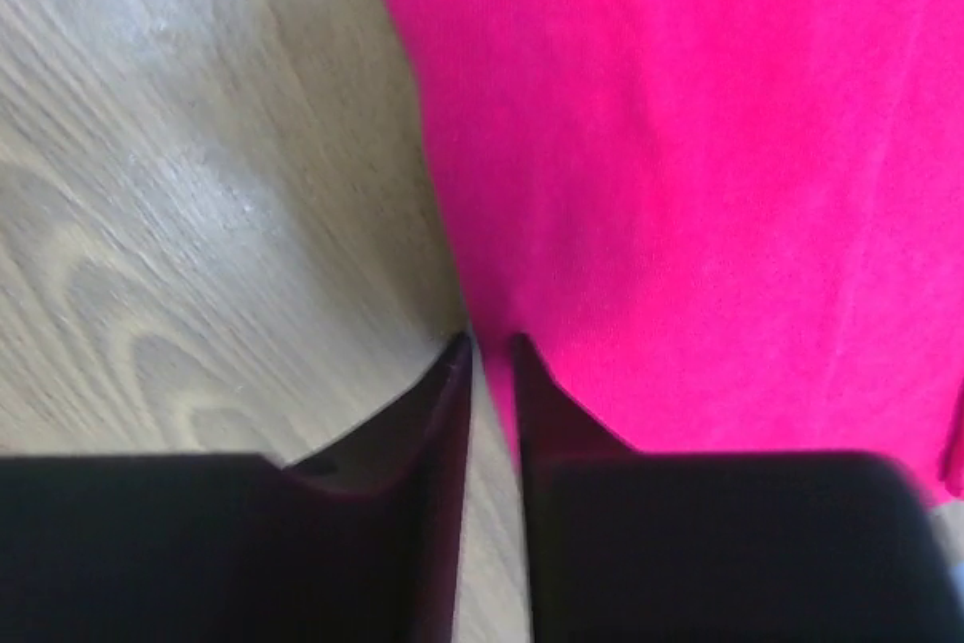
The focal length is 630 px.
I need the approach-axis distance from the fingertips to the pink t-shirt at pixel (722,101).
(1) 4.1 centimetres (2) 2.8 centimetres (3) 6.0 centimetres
2
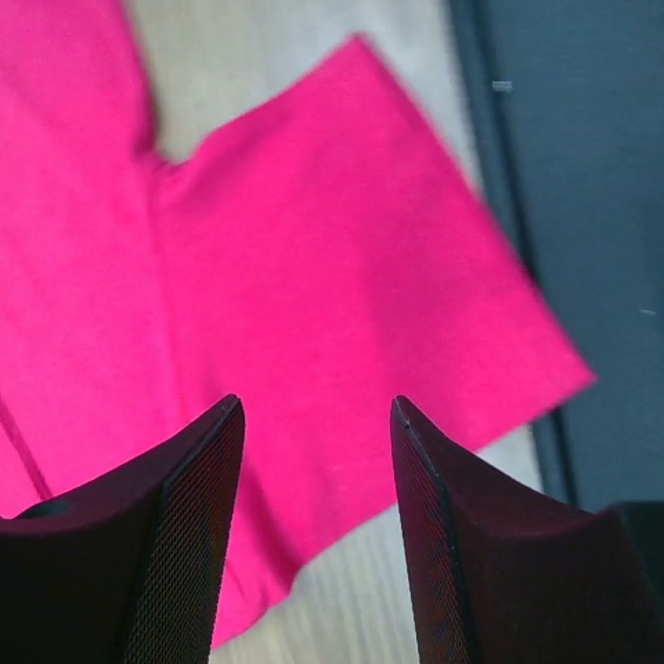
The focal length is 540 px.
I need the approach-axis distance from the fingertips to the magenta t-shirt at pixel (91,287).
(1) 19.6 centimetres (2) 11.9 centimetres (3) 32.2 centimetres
2
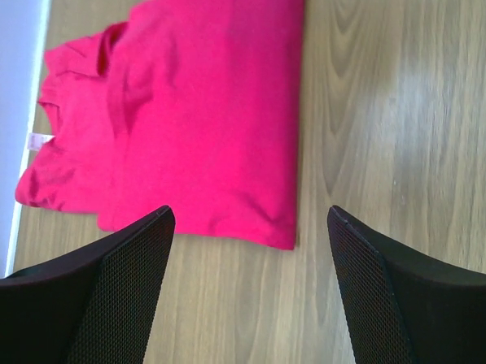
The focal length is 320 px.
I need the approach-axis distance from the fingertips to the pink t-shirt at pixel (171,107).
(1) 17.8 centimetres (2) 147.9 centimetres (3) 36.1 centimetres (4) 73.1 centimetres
1
